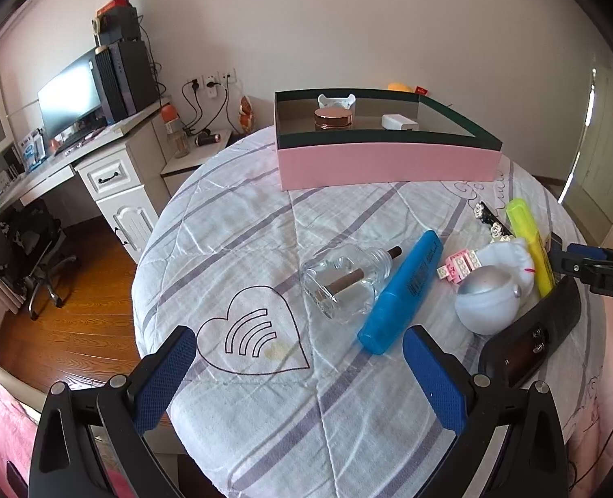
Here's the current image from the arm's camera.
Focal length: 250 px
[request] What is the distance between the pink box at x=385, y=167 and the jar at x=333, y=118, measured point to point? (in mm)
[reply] 82 mm.
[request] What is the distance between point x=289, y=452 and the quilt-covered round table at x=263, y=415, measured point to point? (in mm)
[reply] 25 mm.
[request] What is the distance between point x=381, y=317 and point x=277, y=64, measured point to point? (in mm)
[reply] 1329 mm.
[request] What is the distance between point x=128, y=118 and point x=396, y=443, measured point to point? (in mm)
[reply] 1200 mm.
